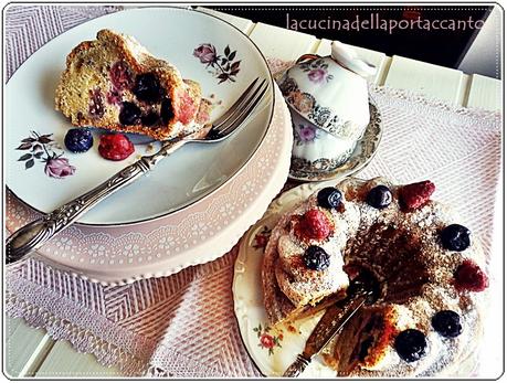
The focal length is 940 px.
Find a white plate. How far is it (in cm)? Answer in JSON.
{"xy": [95, 169], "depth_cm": 64.2}
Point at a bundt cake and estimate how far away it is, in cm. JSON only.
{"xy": [399, 270], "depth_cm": 66.9}
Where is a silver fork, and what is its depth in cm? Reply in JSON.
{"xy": [127, 177], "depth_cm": 62.3}
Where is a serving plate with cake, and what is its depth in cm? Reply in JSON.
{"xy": [156, 108], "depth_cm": 66.4}
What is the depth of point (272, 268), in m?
0.646
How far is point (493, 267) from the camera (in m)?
0.702
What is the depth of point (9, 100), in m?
0.668
